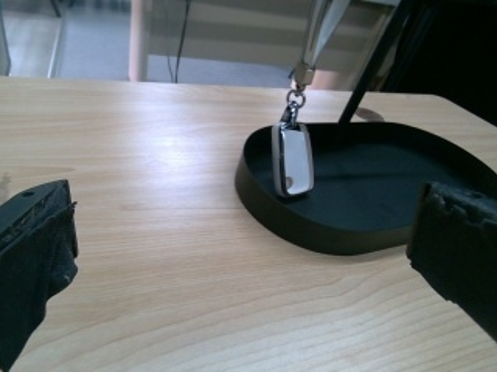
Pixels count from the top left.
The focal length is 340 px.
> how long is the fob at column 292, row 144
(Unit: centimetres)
6.2 centimetres
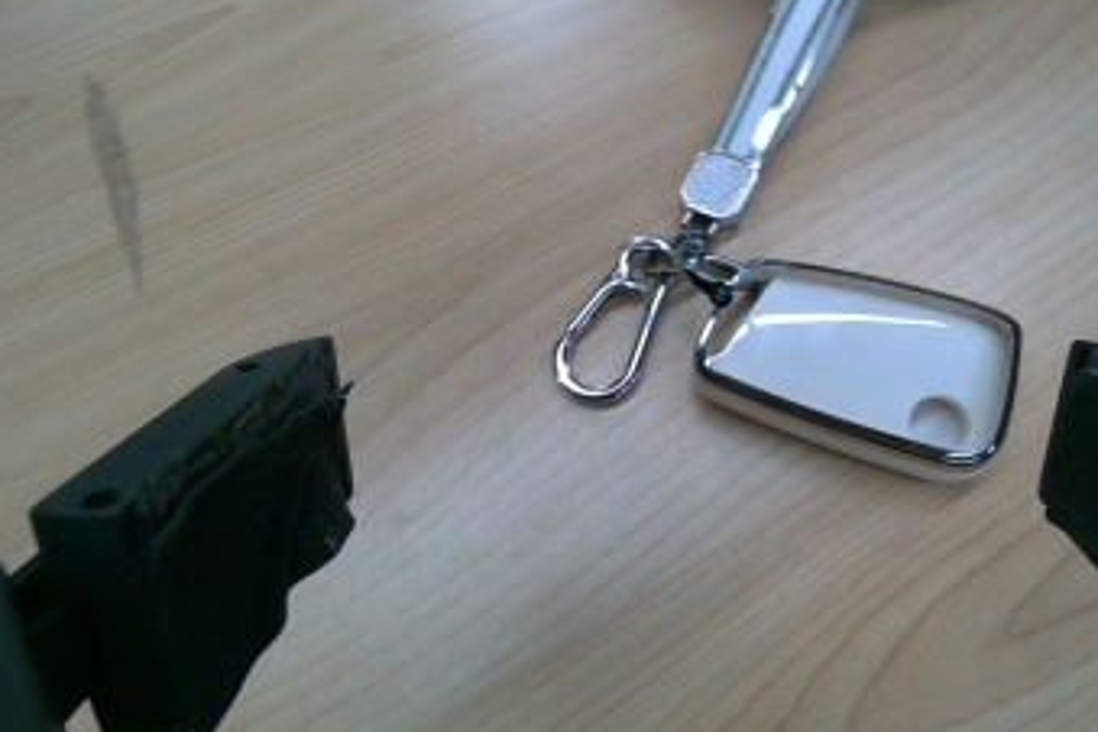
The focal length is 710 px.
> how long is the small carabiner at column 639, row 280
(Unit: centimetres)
4.5 centimetres
